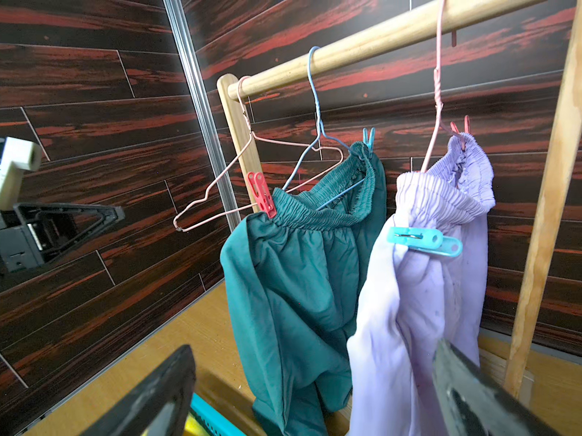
Figure out whether the light blue clothespin @ 423,241 or pixel 196,229 is nearer the camera.
Answer:
The light blue clothespin @ 423,241.
Can you tell me whether pixel 170,274 or pixel 366,227 is closer to the camera?
Answer:
Pixel 366,227.
Does the gap between the lens and pixel 107,113 exceed 0.3 m? Yes or no?
Answer:
Yes.
Which one is more distant from the lens: pixel 548,21 or pixel 244,47?
Answer:
Pixel 244,47.
How far is pixel 192,238 from me, looking through this camera?
Answer:
Approximately 0.908 m.
